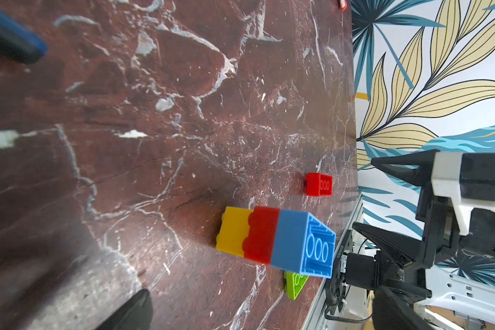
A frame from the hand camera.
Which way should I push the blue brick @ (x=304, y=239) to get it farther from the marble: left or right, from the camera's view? right
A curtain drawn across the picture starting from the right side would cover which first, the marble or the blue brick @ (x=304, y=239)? the blue brick
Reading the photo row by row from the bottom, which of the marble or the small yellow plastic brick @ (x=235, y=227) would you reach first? the small yellow plastic brick
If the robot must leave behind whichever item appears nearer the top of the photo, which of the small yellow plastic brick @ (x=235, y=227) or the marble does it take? the small yellow plastic brick
